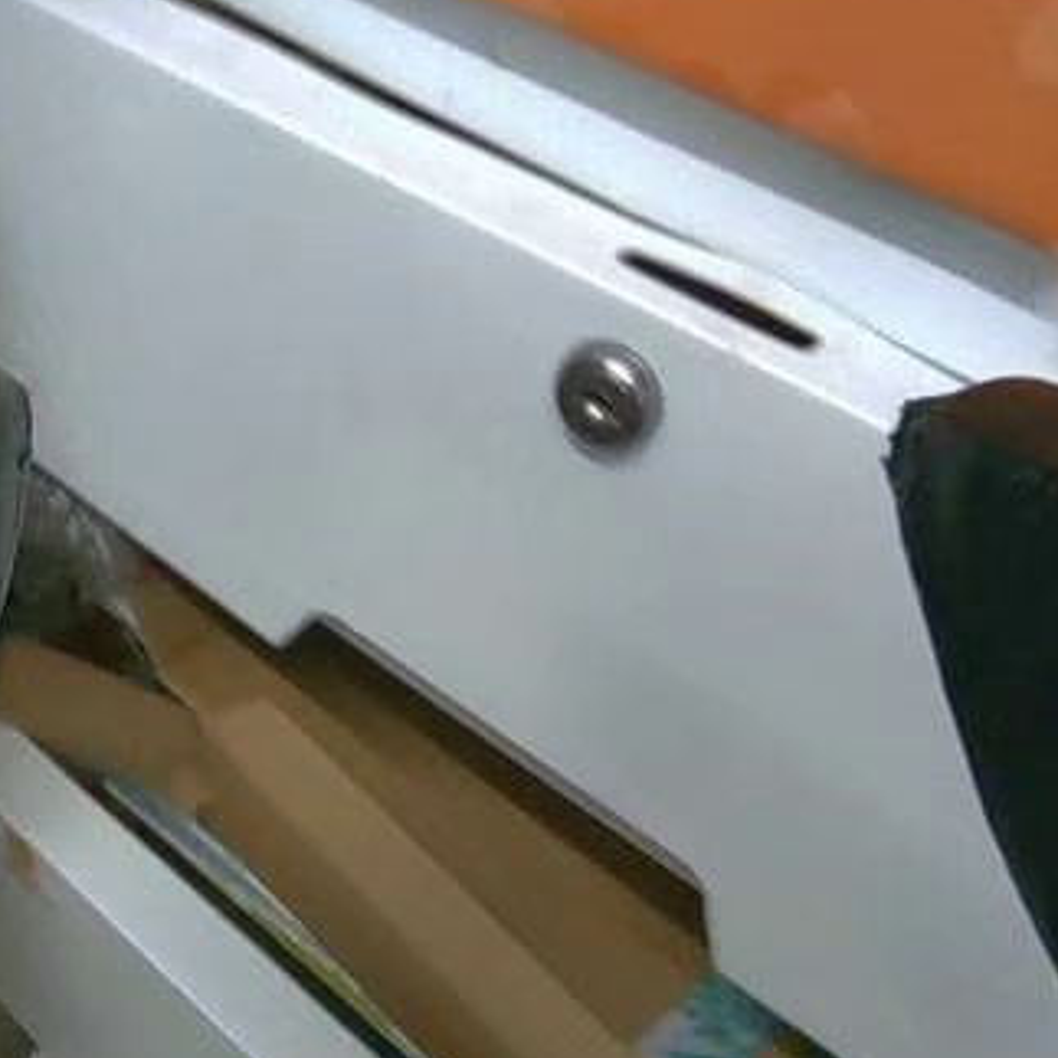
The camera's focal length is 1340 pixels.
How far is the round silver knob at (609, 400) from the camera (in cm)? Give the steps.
Physical size ≈ 2.0 cm
Edges: (571, 353), (641, 440)
Size in the image = √((641 − 571)² + (440 − 353)²) = 112 px
Distance = focal length × physical size / size in the image = 1340 × 2.0 / 112 = 23.9 cm
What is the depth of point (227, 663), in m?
0.43
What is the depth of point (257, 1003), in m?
0.41
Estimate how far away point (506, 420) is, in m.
0.26
